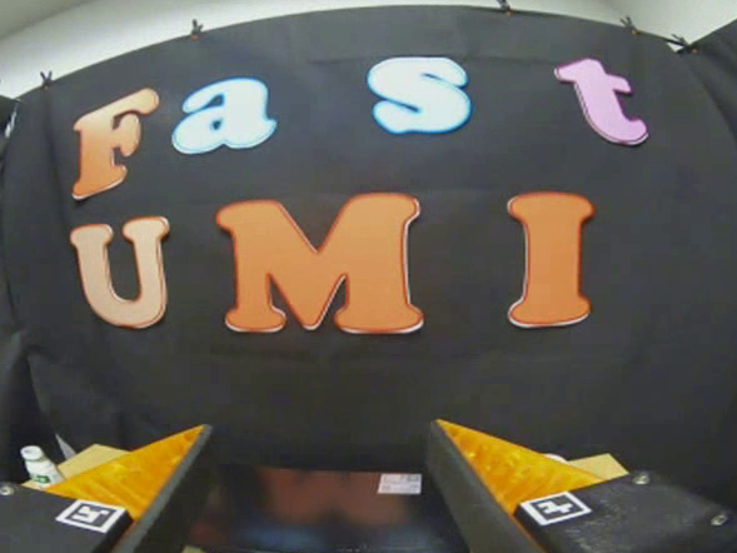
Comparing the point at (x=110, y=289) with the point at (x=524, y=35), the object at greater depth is the point at (x=110, y=289).
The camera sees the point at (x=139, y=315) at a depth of 752mm.
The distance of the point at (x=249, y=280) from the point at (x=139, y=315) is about 274mm.
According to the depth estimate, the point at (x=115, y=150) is 734mm from the camera.
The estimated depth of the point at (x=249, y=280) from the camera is 718mm.
